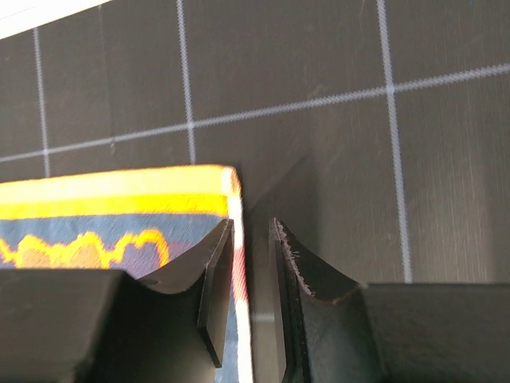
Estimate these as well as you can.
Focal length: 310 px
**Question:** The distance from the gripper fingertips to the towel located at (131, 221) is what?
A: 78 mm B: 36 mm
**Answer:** A

